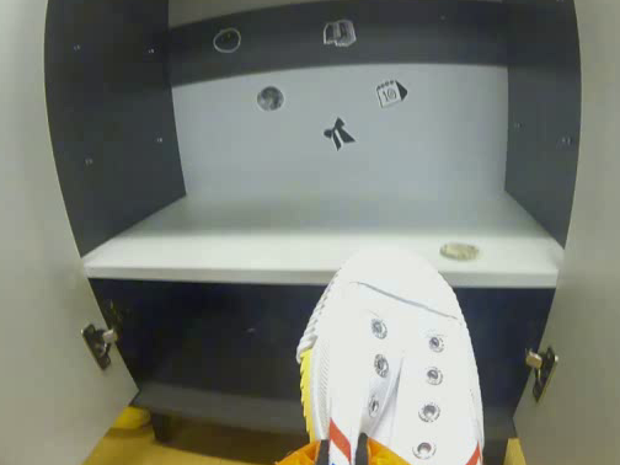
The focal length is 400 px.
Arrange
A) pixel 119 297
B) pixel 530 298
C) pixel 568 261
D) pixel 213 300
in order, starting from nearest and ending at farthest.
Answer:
pixel 568 261 < pixel 530 298 < pixel 119 297 < pixel 213 300

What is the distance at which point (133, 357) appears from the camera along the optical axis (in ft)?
1.360

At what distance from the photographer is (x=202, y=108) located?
568 millimetres

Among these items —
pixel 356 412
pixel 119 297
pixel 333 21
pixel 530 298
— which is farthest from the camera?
pixel 333 21

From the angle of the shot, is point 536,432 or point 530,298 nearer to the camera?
point 536,432

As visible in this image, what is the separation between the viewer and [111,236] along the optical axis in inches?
17.25

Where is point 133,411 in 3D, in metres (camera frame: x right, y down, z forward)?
(-0.246, 0.263, 0.440)

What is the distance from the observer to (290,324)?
549 mm

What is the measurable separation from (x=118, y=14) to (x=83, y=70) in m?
0.126

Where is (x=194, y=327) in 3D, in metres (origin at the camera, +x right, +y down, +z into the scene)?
(-0.172, 0.155, 0.547)

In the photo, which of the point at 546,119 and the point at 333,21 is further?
the point at 333,21

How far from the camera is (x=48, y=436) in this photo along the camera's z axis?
0.261 m

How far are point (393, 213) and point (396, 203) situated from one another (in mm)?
50

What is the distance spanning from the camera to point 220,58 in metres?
0.530

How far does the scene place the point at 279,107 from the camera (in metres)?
0.549

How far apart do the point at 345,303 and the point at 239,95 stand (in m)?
0.491

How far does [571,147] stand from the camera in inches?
11.17

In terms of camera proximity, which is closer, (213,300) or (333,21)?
(333,21)

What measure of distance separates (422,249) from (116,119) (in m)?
0.404

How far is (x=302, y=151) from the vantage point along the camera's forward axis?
571mm

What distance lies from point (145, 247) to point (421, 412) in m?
0.348

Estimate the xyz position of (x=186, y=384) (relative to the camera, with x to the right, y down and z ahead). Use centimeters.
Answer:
(-15.3, 20.2, 42.3)

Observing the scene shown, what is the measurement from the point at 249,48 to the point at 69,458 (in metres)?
0.625
